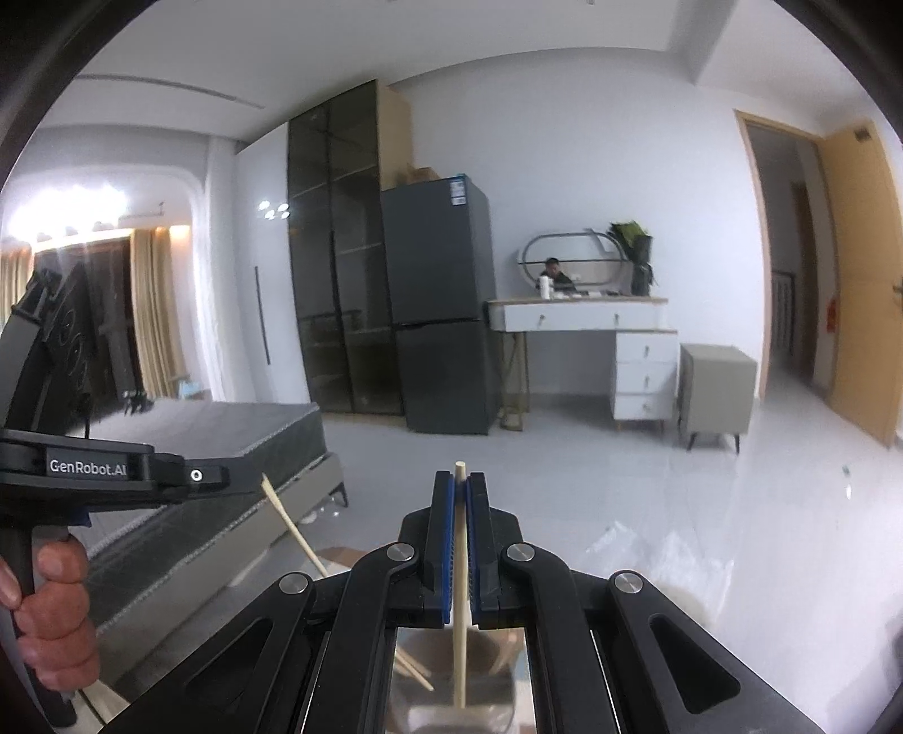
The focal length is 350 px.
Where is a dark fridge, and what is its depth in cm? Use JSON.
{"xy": [437, 227], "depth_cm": 162.1}
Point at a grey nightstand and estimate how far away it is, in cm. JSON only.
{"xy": [716, 390], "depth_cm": 130.6}
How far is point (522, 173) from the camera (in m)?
1.851
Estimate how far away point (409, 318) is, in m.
1.813
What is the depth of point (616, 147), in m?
1.604
